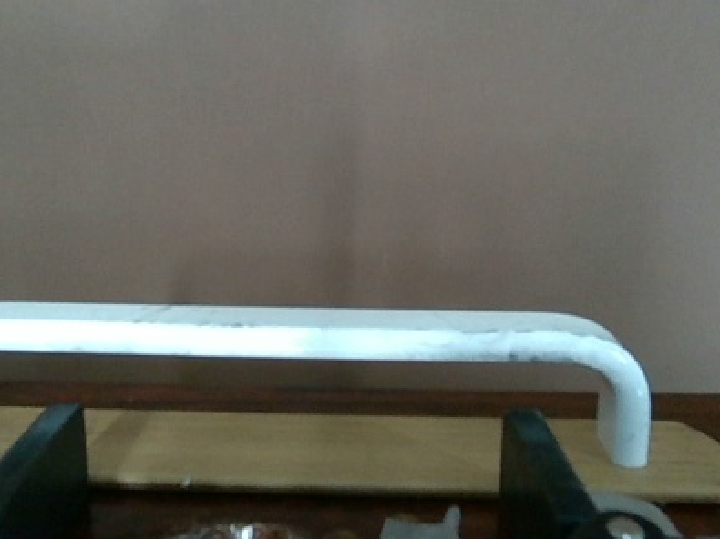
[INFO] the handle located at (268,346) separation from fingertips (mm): 25
